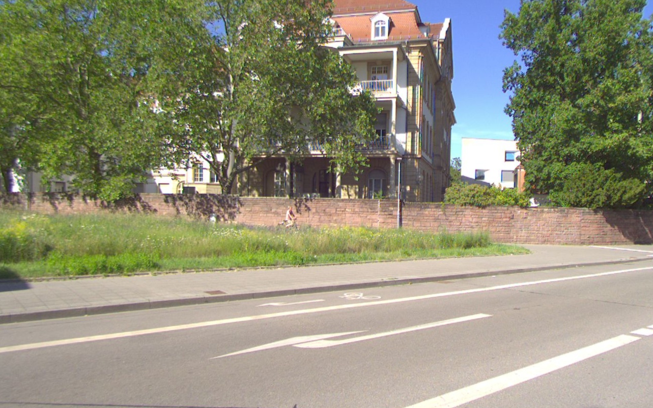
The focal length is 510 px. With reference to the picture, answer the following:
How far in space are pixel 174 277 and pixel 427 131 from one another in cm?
3860

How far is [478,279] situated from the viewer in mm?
13341

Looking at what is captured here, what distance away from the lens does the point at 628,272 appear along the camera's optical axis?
1549cm

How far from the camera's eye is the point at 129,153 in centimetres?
3590

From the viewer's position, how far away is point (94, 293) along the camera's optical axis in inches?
357

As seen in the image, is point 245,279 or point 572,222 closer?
point 245,279

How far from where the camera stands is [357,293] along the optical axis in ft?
34.8

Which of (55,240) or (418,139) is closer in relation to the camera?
(55,240)

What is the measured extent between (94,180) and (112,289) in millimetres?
29913

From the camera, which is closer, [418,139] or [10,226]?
[10,226]

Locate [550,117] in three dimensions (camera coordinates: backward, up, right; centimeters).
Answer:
(-3866, 644, 1735)

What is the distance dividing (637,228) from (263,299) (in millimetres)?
32350

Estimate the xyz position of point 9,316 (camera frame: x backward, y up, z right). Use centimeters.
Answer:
(-752, -159, -461)

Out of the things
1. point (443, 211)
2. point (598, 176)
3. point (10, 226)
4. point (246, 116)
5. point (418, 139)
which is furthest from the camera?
point (418, 139)

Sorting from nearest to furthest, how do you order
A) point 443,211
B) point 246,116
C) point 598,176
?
1. point 246,116
2. point 443,211
3. point 598,176

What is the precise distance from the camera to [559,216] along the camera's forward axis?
3053 cm

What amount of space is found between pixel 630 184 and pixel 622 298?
24.9m

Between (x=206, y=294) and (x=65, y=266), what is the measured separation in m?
3.58

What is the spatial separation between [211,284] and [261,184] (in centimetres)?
3600

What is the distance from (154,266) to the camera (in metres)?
11.9

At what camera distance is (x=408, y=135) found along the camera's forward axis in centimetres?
4217

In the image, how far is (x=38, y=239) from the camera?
12129 millimetres

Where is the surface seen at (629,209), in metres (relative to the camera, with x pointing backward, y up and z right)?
(-32.72, -0.36, 20.12)
